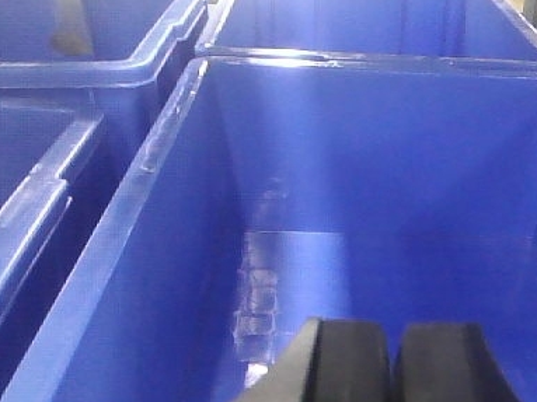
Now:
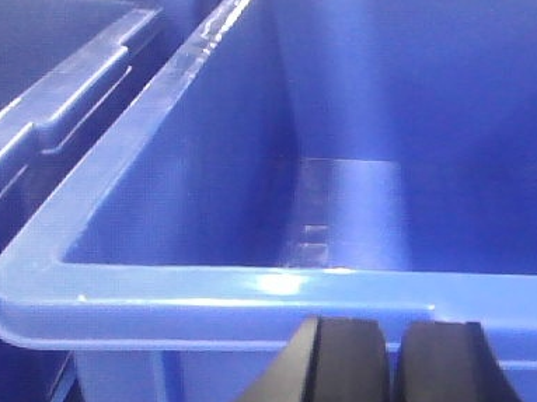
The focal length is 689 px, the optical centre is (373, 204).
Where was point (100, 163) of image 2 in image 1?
[36, 370]
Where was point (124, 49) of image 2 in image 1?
[63, 183]
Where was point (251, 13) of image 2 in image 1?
[195, 112]
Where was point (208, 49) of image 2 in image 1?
[148, 186]
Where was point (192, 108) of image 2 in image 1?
[131, 261]
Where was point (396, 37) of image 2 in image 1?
[338, 119]
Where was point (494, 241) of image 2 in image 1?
hidden
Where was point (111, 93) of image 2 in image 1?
[51, 234]
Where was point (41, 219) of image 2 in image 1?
out of view
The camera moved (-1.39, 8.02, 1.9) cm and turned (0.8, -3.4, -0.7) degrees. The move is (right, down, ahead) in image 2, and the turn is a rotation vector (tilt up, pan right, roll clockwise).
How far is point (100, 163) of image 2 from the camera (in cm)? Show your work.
Match in image 1: (36, 370)
Lens distortion: small
Corrected for the turn = (36, 370) rotated by (-0.8, 3.4, 0.7) degrees = (82, 372)
Shift in y = 372 - 163 = 209 px
Pixels from centre = 372 - 204 = 168 px
Depth = (focal length · move down - pixels from centre · move ahead) / shift = (689 · 8.02 - 168 · 1.9) / 209 = (5525.78 - 319.2) / 209 = 5206.58 / 209 = 24.9 cm
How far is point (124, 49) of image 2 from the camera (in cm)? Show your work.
Match in image 1: (63, 183)
Lens distortion: small
Corrected for the turn = (63, 183) rotated by (-0.8, 3.4, 0.7) degrees = (111, 190)
Shift in y = 190 - 49 = 141 px
Pixels from centre = 190 - 204 = -14 px
Depth = (focal length · move down - pixels from centre · move ahead) / shift = (689 · 8.02 - (-14) · 1.9) / 141 = (5525.78 - (-26.6)) / 141 = 5552.38 / 141 = 39.4 cm
